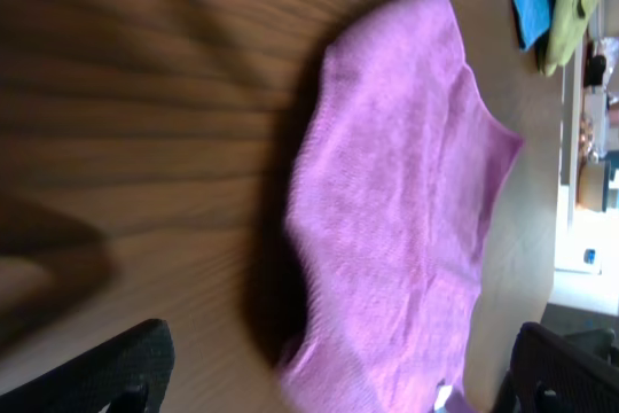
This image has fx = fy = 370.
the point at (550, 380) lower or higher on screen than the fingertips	lower
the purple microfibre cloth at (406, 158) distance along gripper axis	15.9 cm
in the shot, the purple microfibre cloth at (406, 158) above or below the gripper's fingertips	above
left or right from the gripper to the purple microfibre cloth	right
